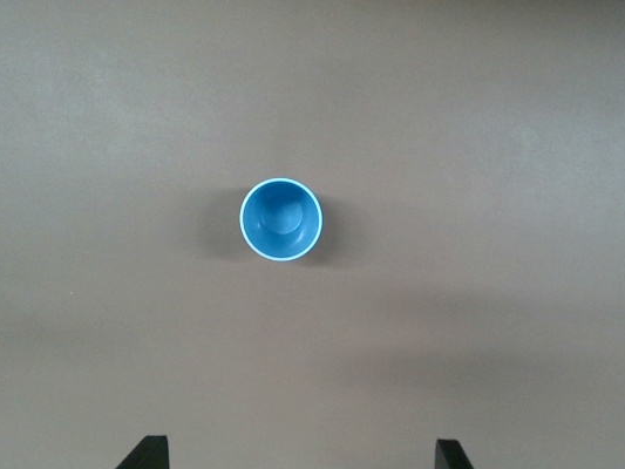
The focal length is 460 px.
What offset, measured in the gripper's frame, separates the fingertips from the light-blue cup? 2.0 inches left, 3.8 inches up and 15.2 inches forward
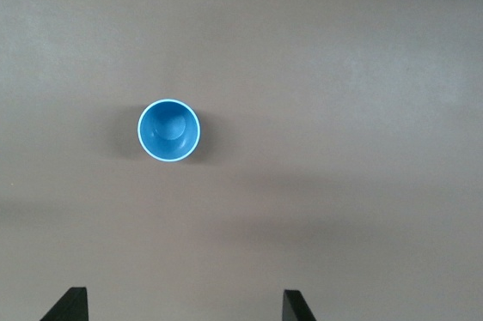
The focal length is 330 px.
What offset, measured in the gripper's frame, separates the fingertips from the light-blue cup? 2.0 inches left, 3.7 inches up and 14.6 inches forward
